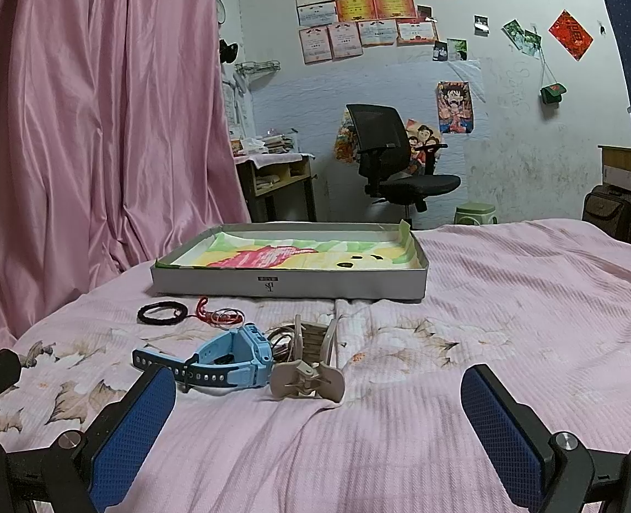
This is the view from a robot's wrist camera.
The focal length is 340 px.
Prompt: Length of the straight line joining the bed seen at (x=533, y=340) and the shallow grey box seen at (x=291, y=282)?
Response: Approx. 26.0 cm.

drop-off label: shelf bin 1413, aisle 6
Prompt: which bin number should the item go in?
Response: it should go in bin 1413.

Prompt: How much farther from the camera is the shallow grey box seen at (x=291, y=282) than the bed seen at (x=533, y=340)?
Response: Approx. 12.5 cm.

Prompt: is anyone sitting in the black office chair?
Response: no, the chair is empty.

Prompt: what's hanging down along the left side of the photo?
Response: a pink curtain

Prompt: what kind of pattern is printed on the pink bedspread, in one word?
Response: floral

